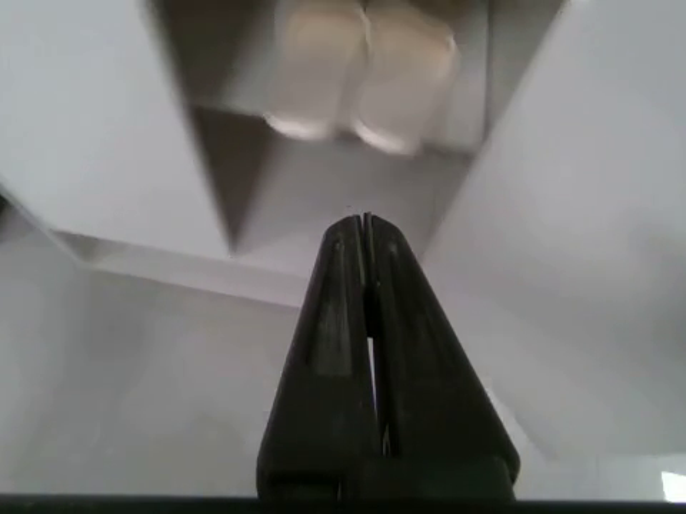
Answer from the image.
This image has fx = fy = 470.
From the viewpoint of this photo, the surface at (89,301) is 32.7 inches away.
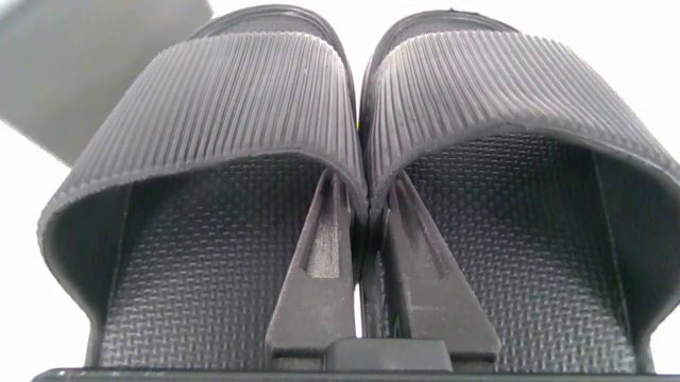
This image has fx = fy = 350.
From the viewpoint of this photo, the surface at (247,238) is 4.5 inches away.
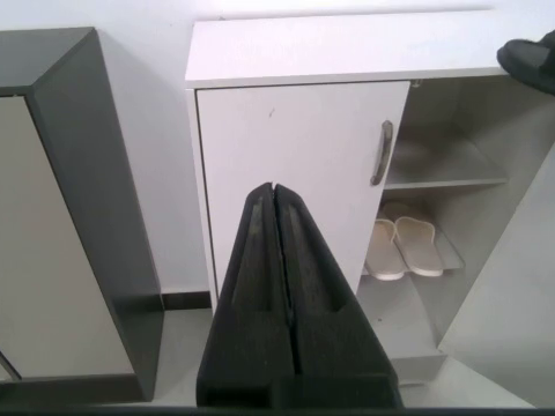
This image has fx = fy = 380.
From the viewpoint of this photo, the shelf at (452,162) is 29.2 inches away.
